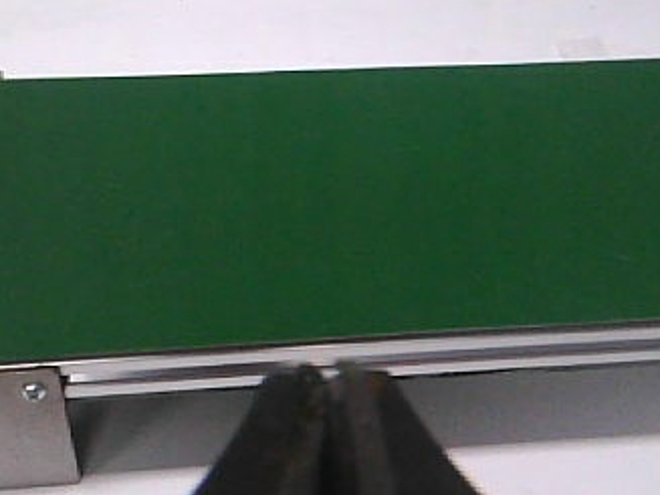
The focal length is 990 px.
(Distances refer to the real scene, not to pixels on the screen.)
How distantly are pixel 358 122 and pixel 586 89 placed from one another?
0.344 ft

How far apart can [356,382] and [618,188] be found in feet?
0.988

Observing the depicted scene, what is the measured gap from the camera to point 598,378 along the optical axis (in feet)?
1.353

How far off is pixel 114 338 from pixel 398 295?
0.098 metres

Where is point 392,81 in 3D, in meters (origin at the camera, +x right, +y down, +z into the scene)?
(0.027, -0.072, 0.429)

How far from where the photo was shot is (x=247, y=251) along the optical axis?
0.356 meters

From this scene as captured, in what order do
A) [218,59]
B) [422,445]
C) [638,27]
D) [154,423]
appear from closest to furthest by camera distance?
1. [422,445]
2. [154,423]
3. [218,59]
4. [638,27]

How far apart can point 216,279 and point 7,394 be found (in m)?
0.078

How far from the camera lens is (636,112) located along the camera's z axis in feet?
1.392

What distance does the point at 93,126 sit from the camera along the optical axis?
399 millimetres

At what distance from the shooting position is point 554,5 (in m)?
0.602

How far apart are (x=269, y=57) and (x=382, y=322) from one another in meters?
0.256

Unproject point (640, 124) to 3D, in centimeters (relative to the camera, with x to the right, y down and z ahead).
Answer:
(13.2, -5.2, 41.9)

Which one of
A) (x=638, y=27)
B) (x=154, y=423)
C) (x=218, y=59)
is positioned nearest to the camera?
(x=154, y=423)

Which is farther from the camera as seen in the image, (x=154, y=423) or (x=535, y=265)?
(x=154, y=423)

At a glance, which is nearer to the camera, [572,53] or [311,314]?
[311,314]

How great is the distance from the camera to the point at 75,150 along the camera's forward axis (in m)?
0.388

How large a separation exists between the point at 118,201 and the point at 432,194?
0.393ft

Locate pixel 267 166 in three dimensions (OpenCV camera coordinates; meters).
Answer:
(-0.025, -0.032, 0.387)

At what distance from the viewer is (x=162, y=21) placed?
568mm

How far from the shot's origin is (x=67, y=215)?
363 mm

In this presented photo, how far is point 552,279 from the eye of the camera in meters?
0.354

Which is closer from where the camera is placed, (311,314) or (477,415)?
(311,314)
